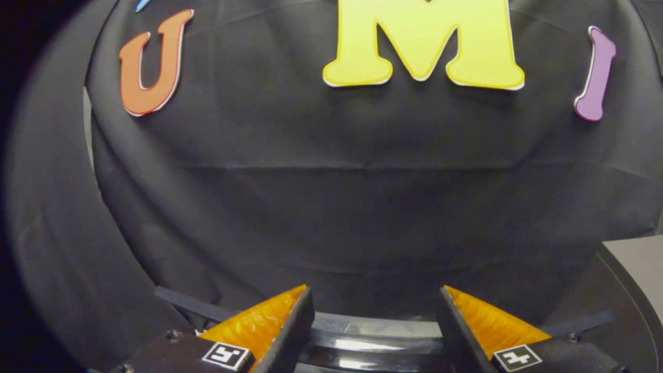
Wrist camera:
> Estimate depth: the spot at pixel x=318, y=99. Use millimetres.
444 mm
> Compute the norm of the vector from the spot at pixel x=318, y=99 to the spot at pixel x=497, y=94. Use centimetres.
33.6 cm
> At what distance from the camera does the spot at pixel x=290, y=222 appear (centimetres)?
58.4 cm
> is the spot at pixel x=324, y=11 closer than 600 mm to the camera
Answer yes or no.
yes
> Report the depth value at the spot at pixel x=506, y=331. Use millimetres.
73 mm
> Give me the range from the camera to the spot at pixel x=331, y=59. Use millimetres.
403 mm
